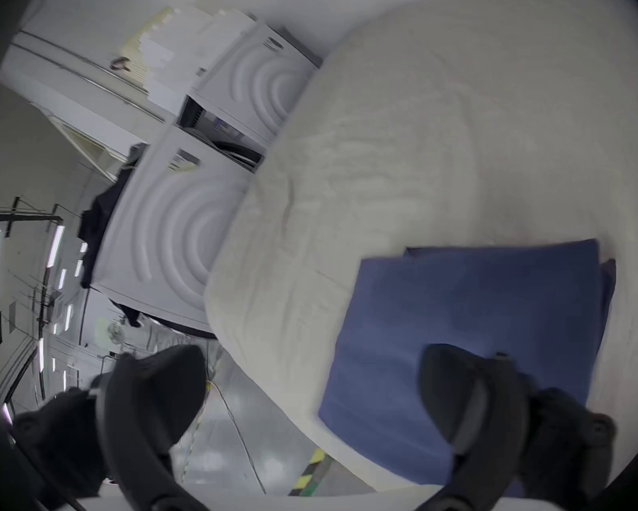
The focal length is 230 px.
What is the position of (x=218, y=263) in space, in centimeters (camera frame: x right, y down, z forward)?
(-25.8, 2.3, 55.3)

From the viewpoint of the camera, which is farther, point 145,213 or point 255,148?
point 255,148

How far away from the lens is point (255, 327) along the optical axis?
359 mm

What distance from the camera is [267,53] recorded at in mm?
671

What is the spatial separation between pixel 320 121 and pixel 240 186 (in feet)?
1.220

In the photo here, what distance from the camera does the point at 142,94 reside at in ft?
3.135

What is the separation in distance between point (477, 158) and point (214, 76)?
0.830m

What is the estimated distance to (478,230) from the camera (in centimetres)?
16.7

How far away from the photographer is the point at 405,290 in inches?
7.53

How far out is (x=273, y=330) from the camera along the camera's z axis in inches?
12.69

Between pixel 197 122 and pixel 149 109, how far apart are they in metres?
0.932

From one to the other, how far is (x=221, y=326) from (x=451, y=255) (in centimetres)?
47.2

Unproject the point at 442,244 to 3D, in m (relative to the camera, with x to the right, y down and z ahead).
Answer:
(0.113, -0.008, 0.190)

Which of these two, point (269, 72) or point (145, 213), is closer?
point (145, 213)

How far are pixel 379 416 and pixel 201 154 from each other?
76.1 cm

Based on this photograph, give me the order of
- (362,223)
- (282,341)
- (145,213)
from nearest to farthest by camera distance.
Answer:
(362,223) → (282,341) → (145,213)

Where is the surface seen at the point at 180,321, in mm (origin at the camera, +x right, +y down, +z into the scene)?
(-427, 213, 607)

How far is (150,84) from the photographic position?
1.602ft

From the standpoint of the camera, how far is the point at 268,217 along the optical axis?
455 millimetres

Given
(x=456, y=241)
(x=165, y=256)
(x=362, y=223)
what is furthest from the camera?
(x=165, y=256)

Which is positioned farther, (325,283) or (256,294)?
(256,294)

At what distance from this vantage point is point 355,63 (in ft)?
1.508

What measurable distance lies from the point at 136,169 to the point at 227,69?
1.584 feet
